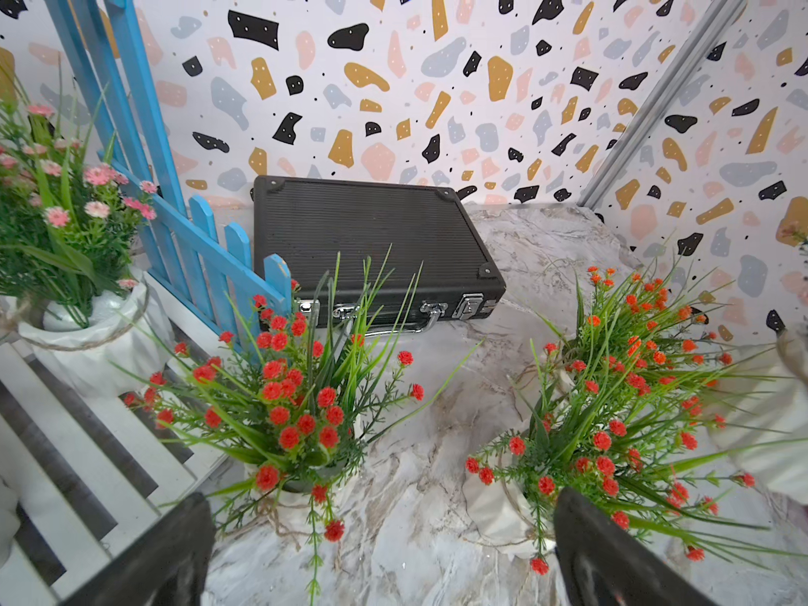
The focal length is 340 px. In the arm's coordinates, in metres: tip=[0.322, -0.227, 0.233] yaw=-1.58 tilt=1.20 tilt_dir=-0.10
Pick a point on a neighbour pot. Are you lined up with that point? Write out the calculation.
Neighbour pot: pixel (83, 354)
Spot straight below the gripper: (319, 584)
Offset right in the image ≈ -0.187 m
Offset up in the image ≈ 0.115 m
Image right, in the arm's axes = (cos(yaw), sin(yaw)) = (cos(-1.58), sin(-1.58)) = (-0.009, -1.000)
Image up, in the arm's axes = (-sin(yaw), cos(yaw)) = (1.000, -0.009)
Move = offset right × image right + offset up × image up = -0.187 × (-0.009, -1.000) + 0.115 × (1.000, -0.009) = (0.117, 0.186) m
Target = tip + move = (0.322, -0.227) + (0.117, 0.186) = (0.439, -0.041) m
Distance to move = √(0.117² + 0.186²) = 0.220 m
Lined up (within 0.02 m)? 0.220 ≥ 0.02, so no
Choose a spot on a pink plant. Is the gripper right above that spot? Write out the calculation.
Pink plant: pixel (56, 215)
Spot straight below the gripper: (319, 584)
Offset right in the image ≈ -0.162 m
Offset up in the image ≈ 0.125 m
Image right, in the arm's axes = (cos(yaw), sin(yaw)) = (cos(-1.58), sin(-1.58)) = (-0.009, -1.000)
Image up, in the arm's axes = (-sin(yaw), cos(yaw)) = (1.000, -0.009)
Move = offset right × image right + offset up × image up = -0.162 × (-0.009, -1.000) + 0.125 × (1.000, -0.009) = (0.126, 0.161) m
Target = tip + move = (0.322, -0.227) + (0.126, 0.161) = (0.448, -0.066) m
Distance to move = √(0.126² + 0.161²) = 0.204 m
Lined up (within 0.02 m)? 0.204 ≥ 0.02, so no
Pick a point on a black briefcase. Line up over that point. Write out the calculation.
Black briefcase: pixel (315, 217)
Spot straight below the gripper: (319, 584)
Offset right in the image ≈ -0.048 m
Offset up in the image ≈ 0.326 m
Image right, in the arm's axes = (cos(yaw), sin(yaw)) = (cos(-1.58), sin(-1.58)) = (-0.009, -1.000)
Image up, in the arm's axes = (-sin(yaw), cos(yaw)) = (1.000, -0.009)
Move = offset right × image right + offset up × image up = -0.048 × (-0.009, -1.000) + 0.326 × (1.000, -0.009) = (0.326, 0.045) m
Target = tip + move = (0.322, -0.227) + (0.326, 0.045) = (0.648, -0.182) m
Distance to move = √(0.326² + 0.045²) = 0.329 m
Lined up before moving (within 0.02 m)? 0.329 ≥ 0.02, so no
